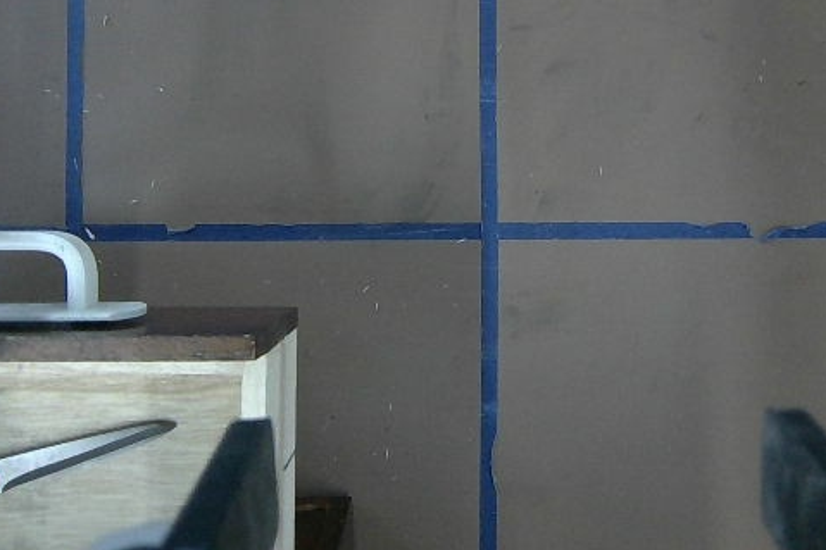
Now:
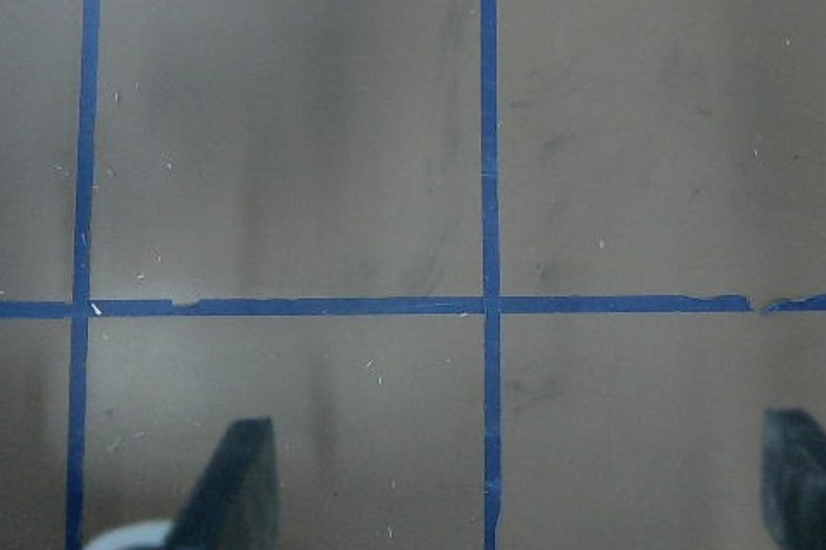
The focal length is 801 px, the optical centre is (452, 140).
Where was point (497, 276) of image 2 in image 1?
[495, 203]
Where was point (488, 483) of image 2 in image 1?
[485, 406]
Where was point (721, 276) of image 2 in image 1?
[721, 203]
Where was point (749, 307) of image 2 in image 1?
[749, 234]
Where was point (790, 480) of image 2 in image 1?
on the gripper
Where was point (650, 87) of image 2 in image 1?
[654, 10]
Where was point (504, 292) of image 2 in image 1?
[502, 218]
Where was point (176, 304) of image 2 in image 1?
[171, 229]
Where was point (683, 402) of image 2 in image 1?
[680, 328]
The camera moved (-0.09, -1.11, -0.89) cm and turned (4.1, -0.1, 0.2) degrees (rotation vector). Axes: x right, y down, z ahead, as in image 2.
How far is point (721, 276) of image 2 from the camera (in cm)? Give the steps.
Same point in image 1: (721, 203)
Lens distortion: small
With the camera's turn undone = (721, 203) rotated by (-4.1, 0.1, -0.2) degrees = (725, 260)
Disparity in y = 260 − 276 = -16 px
Pixels from centre = 260 − 140 = 120 px
Depth = (focal length × move down − pixels from centre × move ahead) / disparity = (801 × (-1.11) − 120 × (-0.89)) / (-16) = (-889.11 − (-106.8)) / (-16) = -782.31 / (-16) = 48.9 cm
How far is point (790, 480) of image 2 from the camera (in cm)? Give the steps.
Same point in image 1: it moves with the camera, so can't triangulate
Estimated depth ≈ 13.3 cm
